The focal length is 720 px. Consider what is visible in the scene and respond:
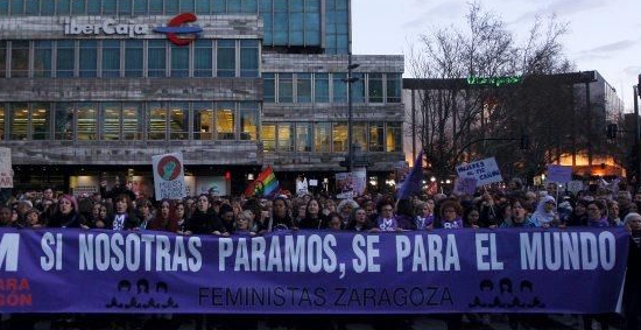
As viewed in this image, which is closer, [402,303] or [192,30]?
[402,303]

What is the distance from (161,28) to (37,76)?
26.1 ft

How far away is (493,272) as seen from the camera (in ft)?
32.1

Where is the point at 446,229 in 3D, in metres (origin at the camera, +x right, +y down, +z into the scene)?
(1.69, 0.86, 9.90)

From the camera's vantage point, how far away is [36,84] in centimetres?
4226

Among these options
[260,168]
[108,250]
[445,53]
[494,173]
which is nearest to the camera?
[108,250]

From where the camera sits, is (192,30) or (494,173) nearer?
(494,173)

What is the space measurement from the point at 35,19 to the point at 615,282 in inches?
1581

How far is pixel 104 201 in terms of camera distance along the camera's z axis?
12.2 meters

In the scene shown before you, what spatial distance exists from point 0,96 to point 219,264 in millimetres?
37541

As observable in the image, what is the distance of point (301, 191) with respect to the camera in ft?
87.4

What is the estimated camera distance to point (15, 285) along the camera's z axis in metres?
9.17

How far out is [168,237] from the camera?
950cm

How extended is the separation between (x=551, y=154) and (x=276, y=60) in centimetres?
2254

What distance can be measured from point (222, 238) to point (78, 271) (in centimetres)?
191

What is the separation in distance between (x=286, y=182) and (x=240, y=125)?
46.6 feet

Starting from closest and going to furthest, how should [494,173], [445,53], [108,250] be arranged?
[108,250]
[494,173]
[445,53]

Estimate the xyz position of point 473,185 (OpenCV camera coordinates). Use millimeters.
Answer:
(4214, 572, 20360)

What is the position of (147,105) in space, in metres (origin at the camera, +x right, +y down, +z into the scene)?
(-10.43, -3.58, 43.04)

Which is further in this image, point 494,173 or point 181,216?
point 494,173

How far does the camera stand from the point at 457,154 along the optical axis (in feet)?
125

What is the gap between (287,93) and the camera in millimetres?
55830

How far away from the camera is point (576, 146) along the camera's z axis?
6589cm
